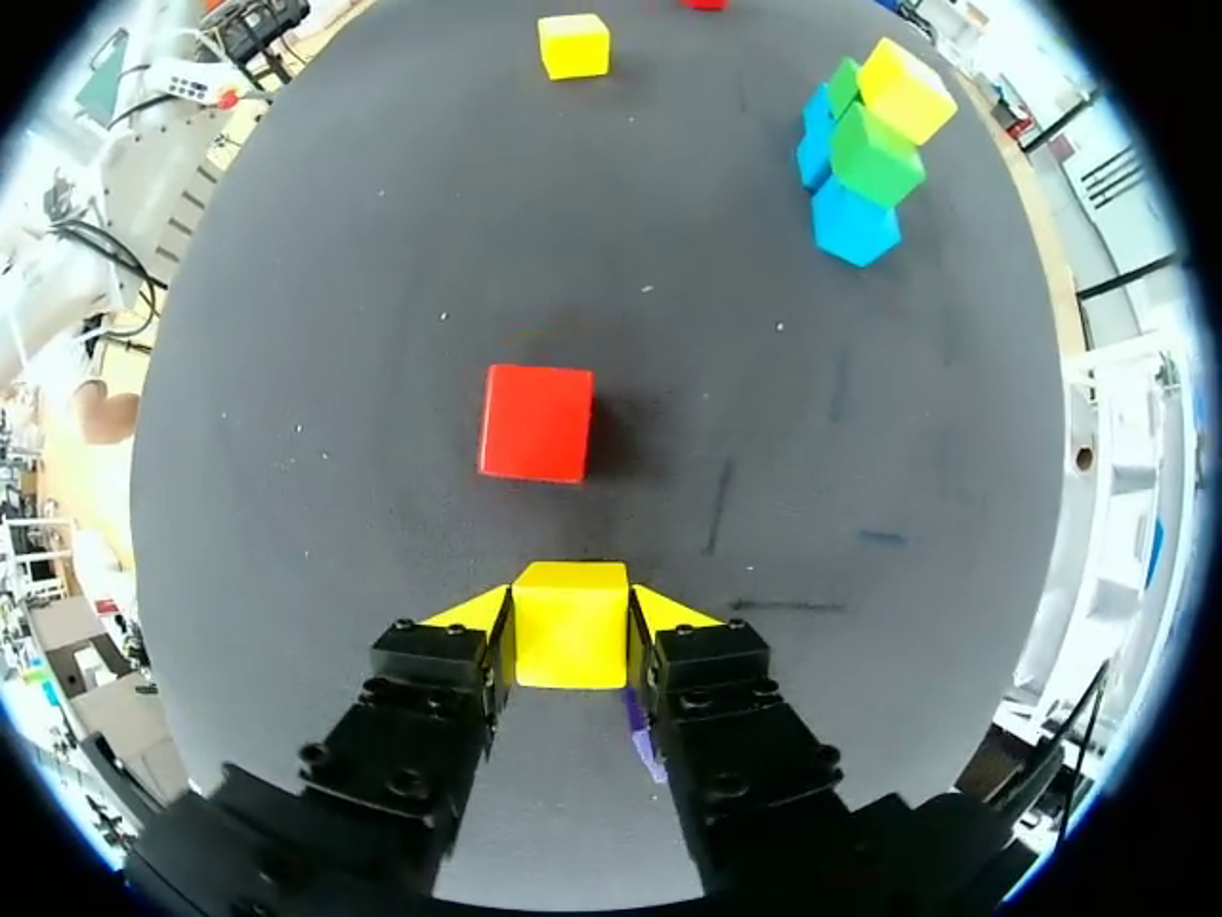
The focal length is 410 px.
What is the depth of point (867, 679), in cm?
13.6
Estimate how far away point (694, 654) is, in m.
0.067
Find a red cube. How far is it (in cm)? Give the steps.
Pixel: (537, 405)
Edges: (531, 478), (542, 368)
Span in the image = √((542 - 531)² + (478 - 368)²) = 111 px
Real span ≈ 3.0 cm
Depth = focal length × real span / span in the image = 410 × 3.0 / 111 = 11.1 cm
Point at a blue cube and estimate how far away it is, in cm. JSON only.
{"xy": [854, 230], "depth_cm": 12.5}
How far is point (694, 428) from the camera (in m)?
0.139
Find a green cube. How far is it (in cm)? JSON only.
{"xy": [875, 163], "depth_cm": 9.3}
